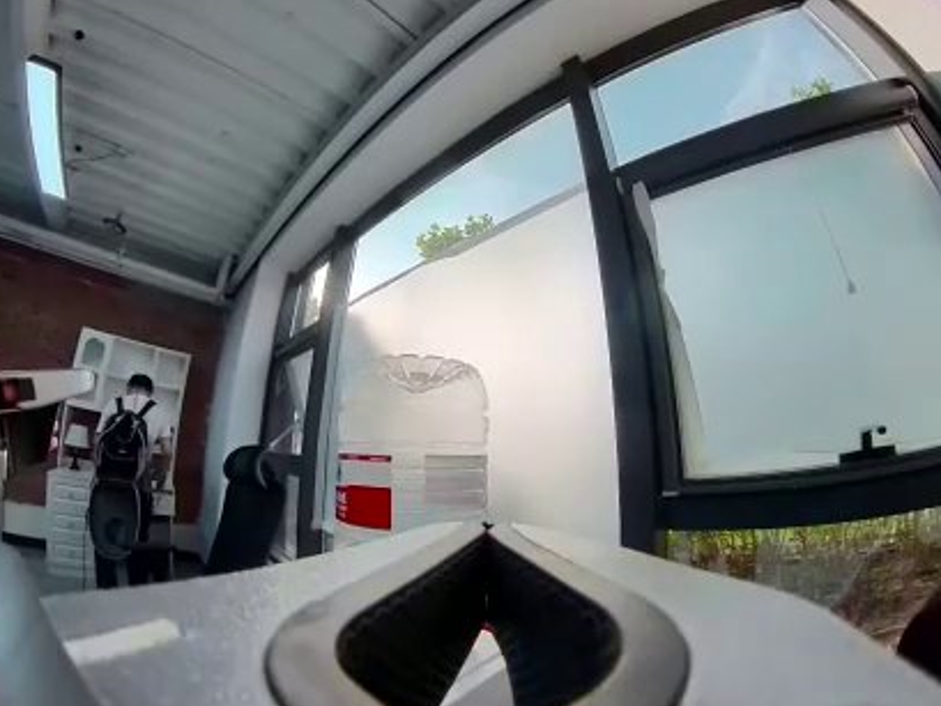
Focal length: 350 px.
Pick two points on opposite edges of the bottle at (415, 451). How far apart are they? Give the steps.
Actual size ≈ 21.4 cm
Edge pixels: (339, 451), (486, 451)
Apparent size = 486 - 339 = 147 px
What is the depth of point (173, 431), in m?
2.407
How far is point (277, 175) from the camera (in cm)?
196.7
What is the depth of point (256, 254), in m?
2.485
